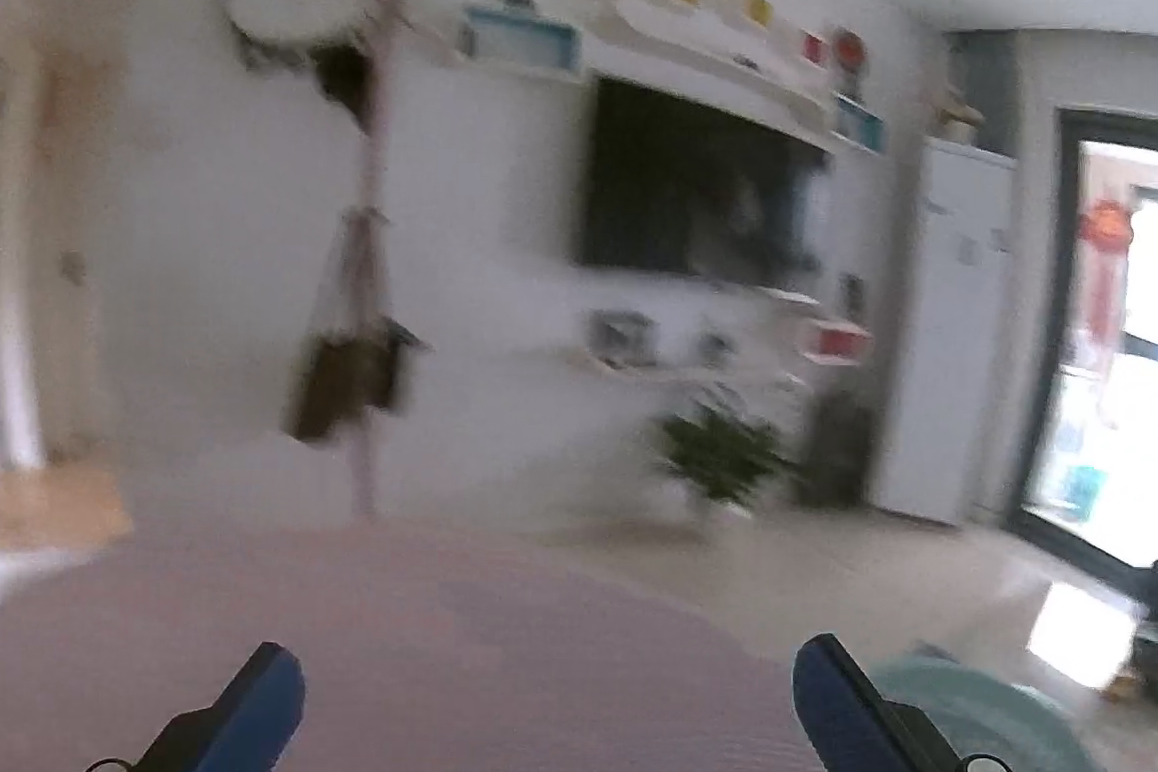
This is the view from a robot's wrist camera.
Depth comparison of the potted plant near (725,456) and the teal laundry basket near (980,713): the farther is the potted plant.
